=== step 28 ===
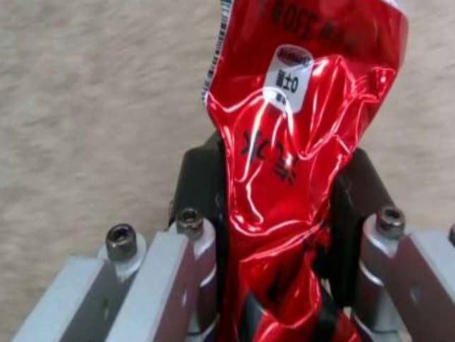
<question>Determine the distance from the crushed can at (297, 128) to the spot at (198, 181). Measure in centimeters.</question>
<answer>3.0</answer>
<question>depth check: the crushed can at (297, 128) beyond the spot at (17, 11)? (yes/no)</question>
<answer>No.</answer>
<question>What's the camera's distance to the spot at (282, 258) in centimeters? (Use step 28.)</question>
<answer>9.1</answer>
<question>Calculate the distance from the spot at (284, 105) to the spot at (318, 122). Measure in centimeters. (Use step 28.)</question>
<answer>1.0</answer>
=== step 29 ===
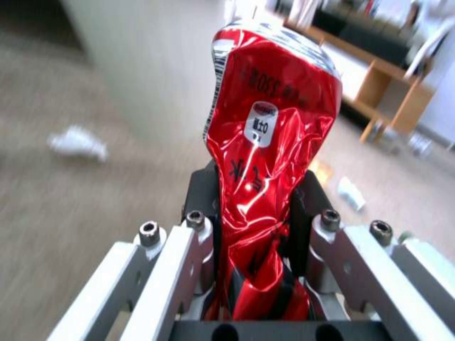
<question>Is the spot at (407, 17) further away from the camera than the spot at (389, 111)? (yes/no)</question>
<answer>Yes.</answer>
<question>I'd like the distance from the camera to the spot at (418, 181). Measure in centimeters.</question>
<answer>139.1</answer>
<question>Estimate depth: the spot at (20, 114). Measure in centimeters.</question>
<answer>54.7</answer>
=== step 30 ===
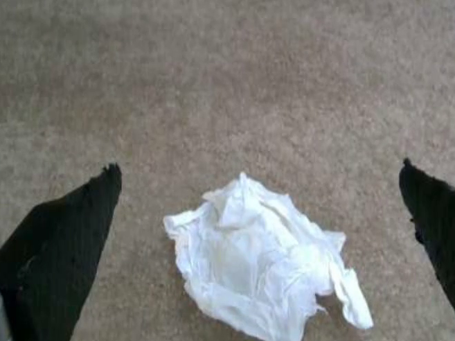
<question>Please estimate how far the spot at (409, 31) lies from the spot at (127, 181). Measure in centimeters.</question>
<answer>33.9</answer>
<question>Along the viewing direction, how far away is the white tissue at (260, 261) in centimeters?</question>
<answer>19.4</answer>
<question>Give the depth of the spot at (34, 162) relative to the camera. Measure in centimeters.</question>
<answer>24.9</answer>
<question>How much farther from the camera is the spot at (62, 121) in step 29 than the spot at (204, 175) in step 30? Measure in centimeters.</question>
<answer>33.1</answer>
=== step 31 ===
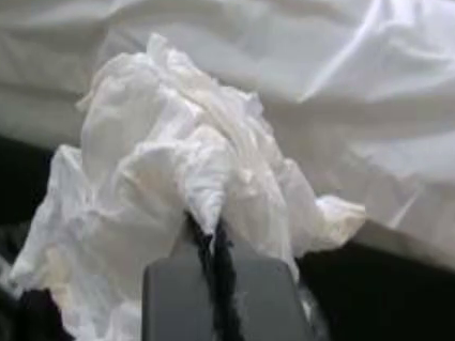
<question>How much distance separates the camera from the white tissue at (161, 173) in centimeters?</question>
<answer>14.2</answer>
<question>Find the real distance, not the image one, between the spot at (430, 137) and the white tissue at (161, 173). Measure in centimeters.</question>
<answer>50.9</answer>
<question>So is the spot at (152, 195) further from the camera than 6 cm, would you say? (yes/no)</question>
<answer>Yes.</answer>
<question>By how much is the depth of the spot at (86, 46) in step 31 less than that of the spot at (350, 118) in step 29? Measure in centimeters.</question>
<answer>132.4</answer>
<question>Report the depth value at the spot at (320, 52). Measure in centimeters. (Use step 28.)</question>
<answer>9.2</answer>
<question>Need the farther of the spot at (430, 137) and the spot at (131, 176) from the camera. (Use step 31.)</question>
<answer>spot at (430, 137)</answer>
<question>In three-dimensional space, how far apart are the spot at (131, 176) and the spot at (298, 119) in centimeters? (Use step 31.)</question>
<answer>45.8</answer>
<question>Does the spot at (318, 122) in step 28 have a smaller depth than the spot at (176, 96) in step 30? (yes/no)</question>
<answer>Yes.</answer>
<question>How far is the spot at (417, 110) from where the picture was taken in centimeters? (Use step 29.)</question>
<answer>153.0</answer>
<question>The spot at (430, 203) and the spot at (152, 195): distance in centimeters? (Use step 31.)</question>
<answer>50.3</answer>
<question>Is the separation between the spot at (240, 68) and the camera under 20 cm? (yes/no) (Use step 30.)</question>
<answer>No.</answer>
